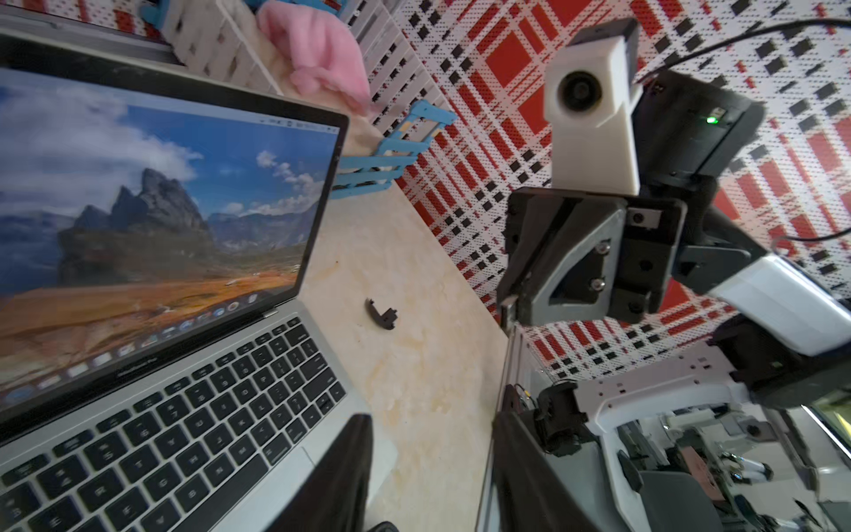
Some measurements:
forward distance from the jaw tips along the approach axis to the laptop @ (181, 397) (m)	0.101
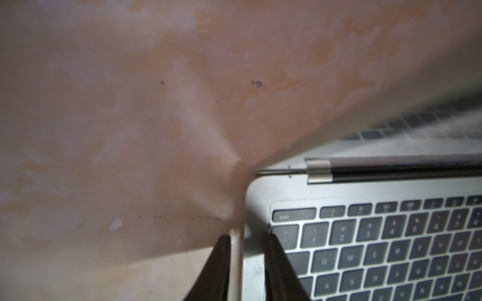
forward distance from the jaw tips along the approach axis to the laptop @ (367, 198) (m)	0.015
